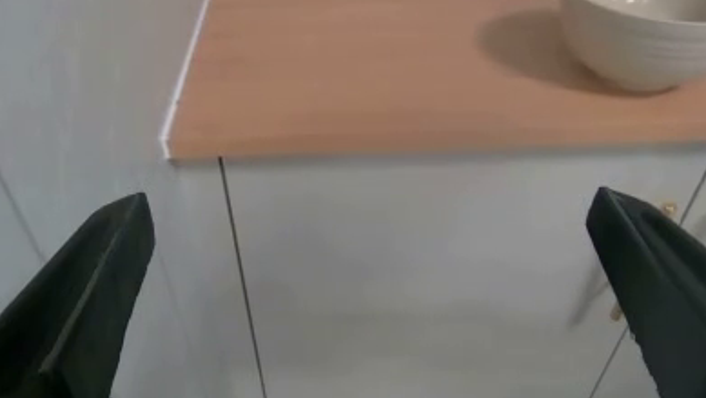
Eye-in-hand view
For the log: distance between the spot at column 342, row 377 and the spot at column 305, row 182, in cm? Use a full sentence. The straight-line distance between the spot at column 342, row 377 and the spot at column 305, row 182 is 27.5 cm.
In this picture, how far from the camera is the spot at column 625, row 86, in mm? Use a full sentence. The distance between the lens and the spot at column 625, row 86 is 431 mm.
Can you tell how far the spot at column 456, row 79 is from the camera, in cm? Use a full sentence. From where the picture was taken, the spot at column 456, row 79 is about 43.4 cm away.
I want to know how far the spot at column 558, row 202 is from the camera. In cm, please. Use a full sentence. Relative to the camera, the spot at column 558, row 202 sits at a depth of 45.8 cm.
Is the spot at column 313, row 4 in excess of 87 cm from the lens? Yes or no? No
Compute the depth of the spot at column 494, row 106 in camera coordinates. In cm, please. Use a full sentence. Looking through the camera, the spot at column 494, row 106 is about 41.5 cm away.
